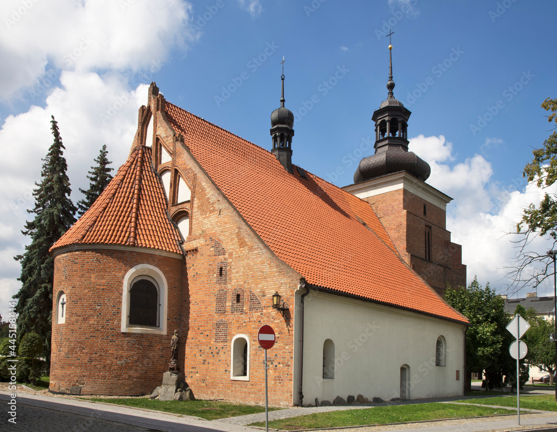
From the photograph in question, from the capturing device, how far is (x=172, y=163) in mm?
18484

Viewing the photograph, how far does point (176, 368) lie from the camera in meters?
15.2

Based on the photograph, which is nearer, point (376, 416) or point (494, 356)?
point (376, 416)

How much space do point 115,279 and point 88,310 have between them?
1.18 meters

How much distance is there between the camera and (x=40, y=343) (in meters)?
18.1

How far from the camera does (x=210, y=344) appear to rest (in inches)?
619

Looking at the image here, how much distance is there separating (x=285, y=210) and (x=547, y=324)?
37.1 m

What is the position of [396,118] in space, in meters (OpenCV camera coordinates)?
(6.88, -5.65, 29.58)

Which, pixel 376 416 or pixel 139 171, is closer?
pixel 376 416

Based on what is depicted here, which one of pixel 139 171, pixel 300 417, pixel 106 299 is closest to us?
pixel 300 417

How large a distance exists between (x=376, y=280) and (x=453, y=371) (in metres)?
6.30

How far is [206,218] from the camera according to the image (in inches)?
662

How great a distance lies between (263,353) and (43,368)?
10.3 meters

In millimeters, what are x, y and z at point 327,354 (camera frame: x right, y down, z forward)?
(1477, 4148, 15250)

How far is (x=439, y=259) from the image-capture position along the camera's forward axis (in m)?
29.1

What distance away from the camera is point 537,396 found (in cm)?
2408

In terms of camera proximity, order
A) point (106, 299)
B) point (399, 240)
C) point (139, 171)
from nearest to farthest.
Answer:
point (106, 299) < point (139, 171) < point (399, 240)

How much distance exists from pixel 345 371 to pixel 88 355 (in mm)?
7676

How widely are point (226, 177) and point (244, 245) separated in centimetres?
380

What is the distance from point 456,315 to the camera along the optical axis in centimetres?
2211

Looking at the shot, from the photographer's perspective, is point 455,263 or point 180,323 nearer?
point 180,323

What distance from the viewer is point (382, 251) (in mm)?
23500

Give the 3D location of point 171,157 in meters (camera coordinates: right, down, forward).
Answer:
(-3.94, -2.14, 18.70)
